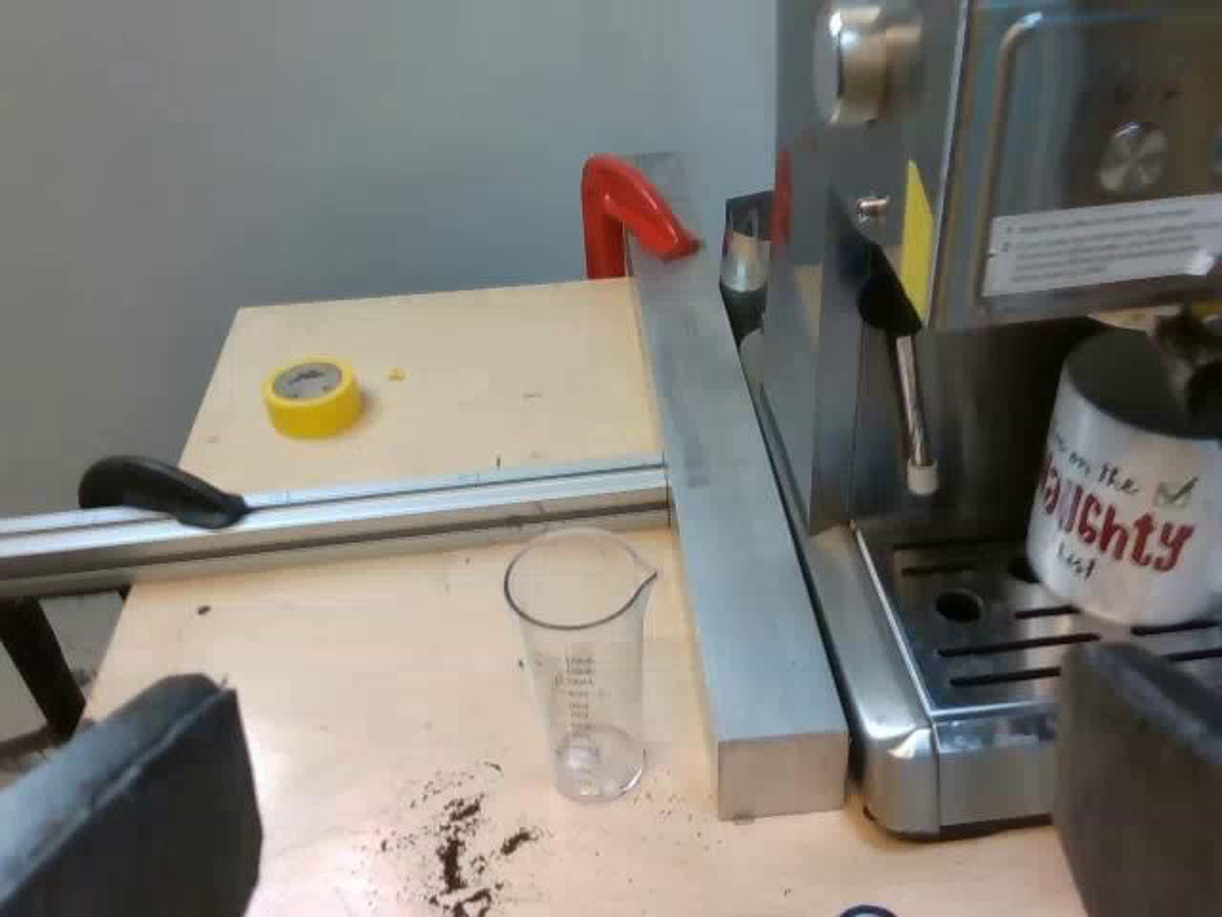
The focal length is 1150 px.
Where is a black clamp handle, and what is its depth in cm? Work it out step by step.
Location: (163, 491)
Opposite edges: (82, 477), (249, 506)
Apparent size = sqrt((249 - 82)^2 + (506 - 477)^2) = 169 px
Physical size: about 9.5 cm
Depth = focal length * physical size / apparent size = 1150 * 9.5 / 169 = 64.6 cm
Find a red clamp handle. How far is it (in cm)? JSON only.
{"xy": [631, 211], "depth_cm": 76.9}
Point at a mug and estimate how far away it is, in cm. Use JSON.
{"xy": [1127, 488], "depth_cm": 43.5}
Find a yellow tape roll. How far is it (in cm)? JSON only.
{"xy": [312, 396], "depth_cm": 71.5}
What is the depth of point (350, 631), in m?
0.583
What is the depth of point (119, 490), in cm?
62.6
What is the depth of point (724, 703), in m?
0.463
